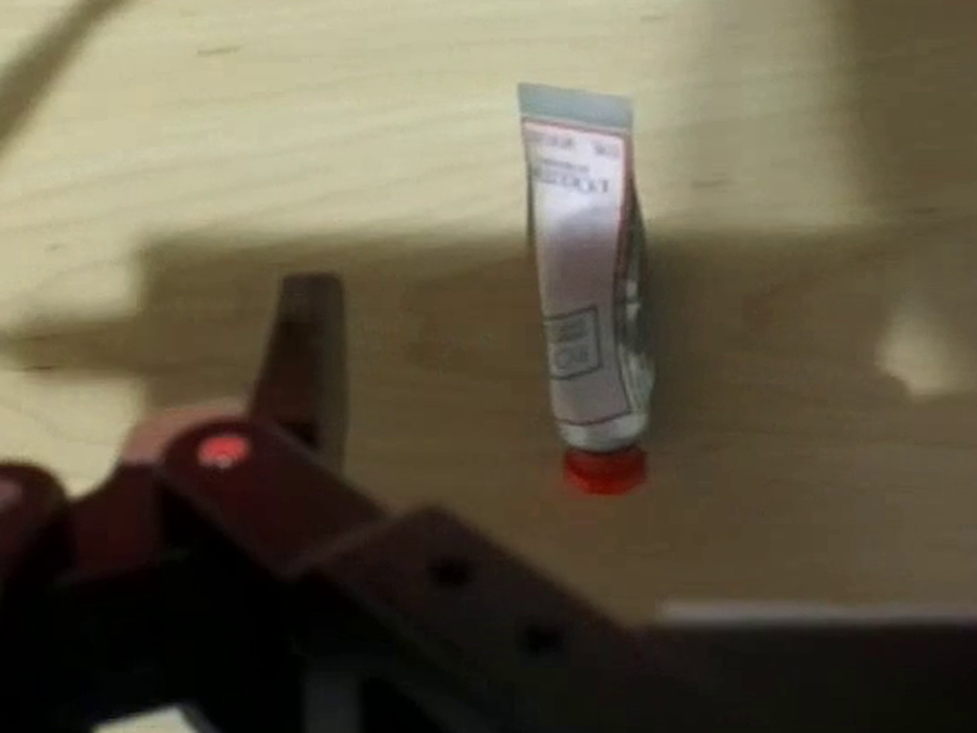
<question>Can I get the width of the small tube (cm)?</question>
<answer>2.1 cm</answer>
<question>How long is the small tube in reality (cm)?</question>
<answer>8.2 cm</answer>
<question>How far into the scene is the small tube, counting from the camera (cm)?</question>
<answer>24.5 cm</answer>
